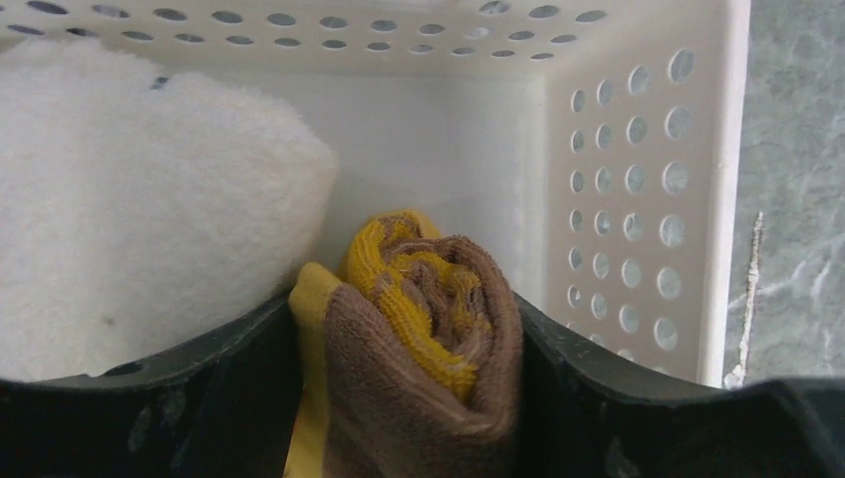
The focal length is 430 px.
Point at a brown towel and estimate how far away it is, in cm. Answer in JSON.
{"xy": [412, 331], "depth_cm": 9.5}
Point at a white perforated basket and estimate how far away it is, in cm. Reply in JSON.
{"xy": [532, 117], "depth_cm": 17.6}
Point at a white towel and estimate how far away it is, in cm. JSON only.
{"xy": [165, 183], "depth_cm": 9.5}
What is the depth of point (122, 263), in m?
0.096
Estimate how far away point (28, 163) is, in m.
0.098
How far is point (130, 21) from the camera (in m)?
0.111
